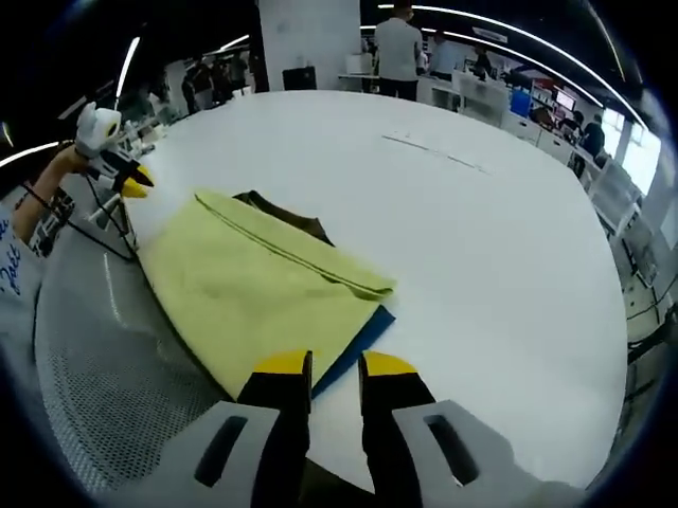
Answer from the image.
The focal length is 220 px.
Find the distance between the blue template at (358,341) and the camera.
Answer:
7.5in
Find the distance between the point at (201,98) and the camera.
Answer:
127.7in
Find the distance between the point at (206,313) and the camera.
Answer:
8.0in
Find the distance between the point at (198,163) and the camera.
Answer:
19.4in
